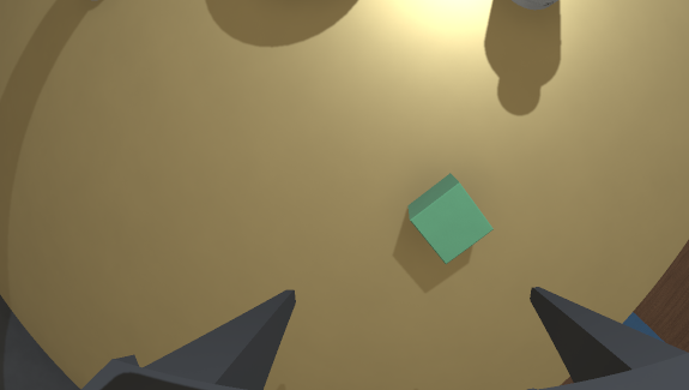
Looking at this photo, what's the depth of the cube located at (448, 219)?
25 centimeters
From the camera's point of view, is the point at (173, 241) or the point at (89, 313) farther away?
the point at (89, 313)
Does the point at (165, 16) lie beyond 70 centimeters of the camera? Return a boolean.
false
